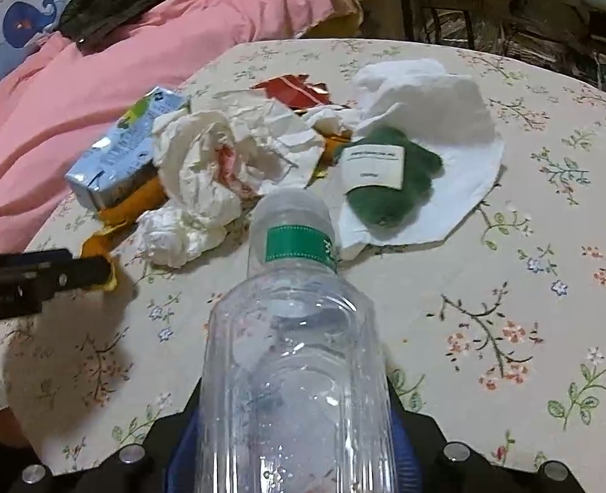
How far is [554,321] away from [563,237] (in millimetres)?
57

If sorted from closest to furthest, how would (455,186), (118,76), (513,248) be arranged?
(513,248) < (455,186) < (118,76)

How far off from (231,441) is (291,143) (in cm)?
18.4

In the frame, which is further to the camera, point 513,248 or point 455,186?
point 455,186

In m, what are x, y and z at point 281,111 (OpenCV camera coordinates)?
(-0.014, -0.093, 0.227)

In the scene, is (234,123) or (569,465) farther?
(234,123)

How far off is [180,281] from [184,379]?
64mm

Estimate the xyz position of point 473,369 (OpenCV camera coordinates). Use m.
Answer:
(0.075, 0.051, 0.133)

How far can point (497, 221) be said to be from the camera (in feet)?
0.584

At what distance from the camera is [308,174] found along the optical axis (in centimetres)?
21.7

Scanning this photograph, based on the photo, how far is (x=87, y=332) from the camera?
7.73 inches

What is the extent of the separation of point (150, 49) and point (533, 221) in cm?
54.2

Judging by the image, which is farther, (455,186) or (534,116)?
(534,116)

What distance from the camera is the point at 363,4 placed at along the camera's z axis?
892 millimetres

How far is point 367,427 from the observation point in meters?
0.082

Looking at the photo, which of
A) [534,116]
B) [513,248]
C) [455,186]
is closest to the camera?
[513,248]

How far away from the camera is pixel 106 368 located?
17.6 cm

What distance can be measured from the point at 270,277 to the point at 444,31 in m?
1.442

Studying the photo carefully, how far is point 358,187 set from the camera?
181 millimetres

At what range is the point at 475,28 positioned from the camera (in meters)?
1.049

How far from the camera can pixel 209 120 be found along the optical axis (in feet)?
0.672

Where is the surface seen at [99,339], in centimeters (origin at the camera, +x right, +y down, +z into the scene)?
(-13.1, 5.5, 19.1)

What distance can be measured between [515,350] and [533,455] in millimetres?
49
